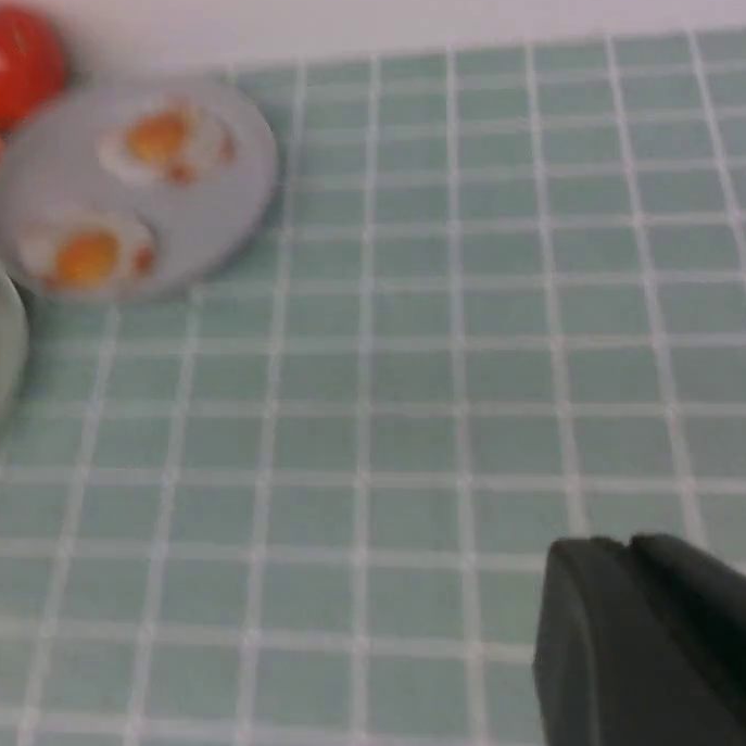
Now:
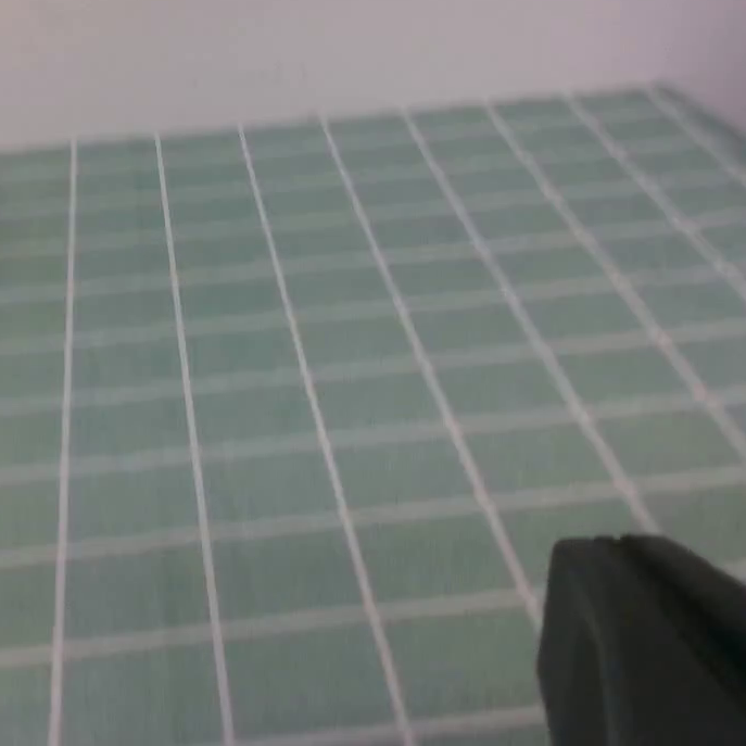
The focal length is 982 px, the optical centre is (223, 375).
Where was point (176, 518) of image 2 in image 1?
[444, 460]
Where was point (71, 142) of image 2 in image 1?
[371, 57]
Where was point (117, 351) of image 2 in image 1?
[407, 299]
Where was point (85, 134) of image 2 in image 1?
[386, 48]
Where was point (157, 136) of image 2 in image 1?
[450, 49]
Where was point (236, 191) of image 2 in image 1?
[520, 126]
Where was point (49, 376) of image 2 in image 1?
[354, 318]
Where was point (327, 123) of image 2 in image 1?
[612, 41]
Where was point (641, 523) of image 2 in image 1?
out of view
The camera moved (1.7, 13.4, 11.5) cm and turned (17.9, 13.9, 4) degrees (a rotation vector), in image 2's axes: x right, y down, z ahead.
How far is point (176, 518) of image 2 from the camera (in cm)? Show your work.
Match in image 1: (444, 460)
Lens distortion: small
With the camera's turn undone = (444, 460) rotated by (-17.9, -13.9, -4) degrees = (225, 775)
Disparity in y = 775 - 518 = 257 px
Pixels from centre = 775 - 375 = 400 px
Depth = (focal length * move down - pixels from centre * move ahead) / disparity = (982 * 13.4 - 400 * 11.5) / 257 = (13158.8 - 4600) / 257 = 8558.8 / 257 = 33.3 cm
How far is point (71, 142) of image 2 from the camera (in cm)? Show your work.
Match in image 1: (371, 57)
Lens distortion: small
With the camera's turn undone = (371, 57) rotated by (-17.9, -13.9, -4) degrees = (117, 375)
Disparity in y = 375 - 142 = 233 px
Pixels from centre = 375 - 375 = 0 px
Depth = (focal length * move down - pixels from centre * move ahead) / disparity = (982 * 13.4 - 0 * 11.5) / 233 = (13158.8 - 0) / 233 = 13158.8 / 233 = 56.5 cm
